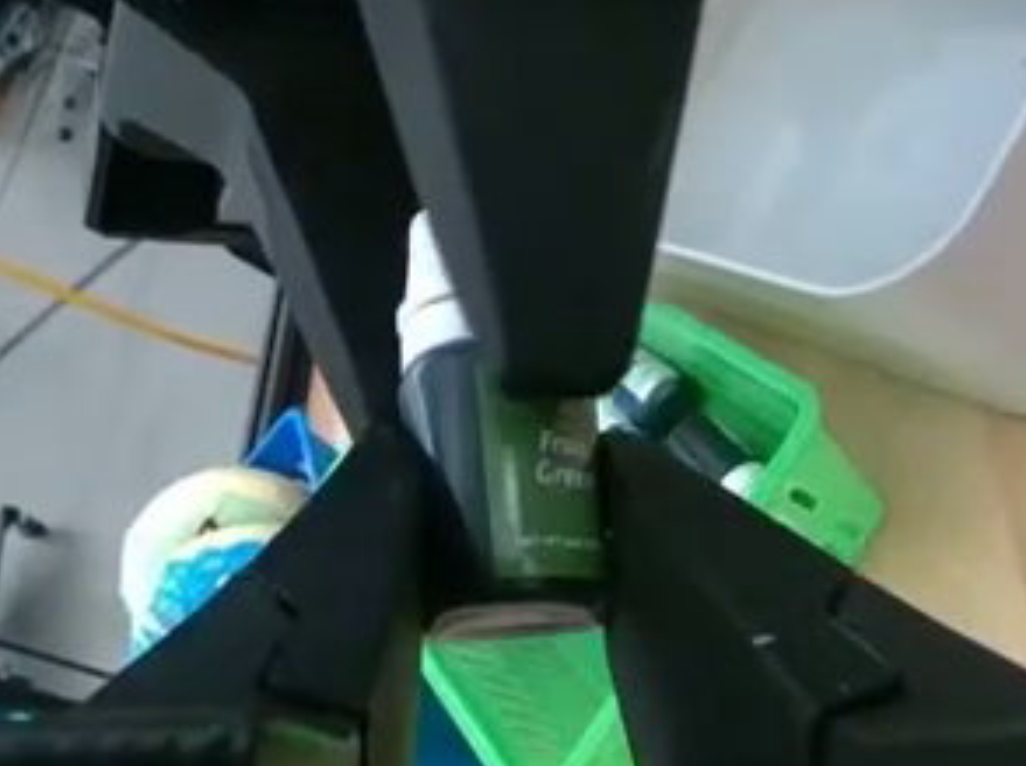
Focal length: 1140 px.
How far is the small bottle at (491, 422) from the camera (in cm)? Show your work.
Physical size ≈ 1.6 cm
Endpoints: (409, 429), (594, 414)
Size in the image = √((594 - 409)² + (429 - 414)²) = 186 px
Depth = focal length × physical size / size in the image = 1140 × 1.6 / 186 = 9.8 cm
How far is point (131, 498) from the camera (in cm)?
274.6
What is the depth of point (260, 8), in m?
0.153
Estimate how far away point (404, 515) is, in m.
0.086
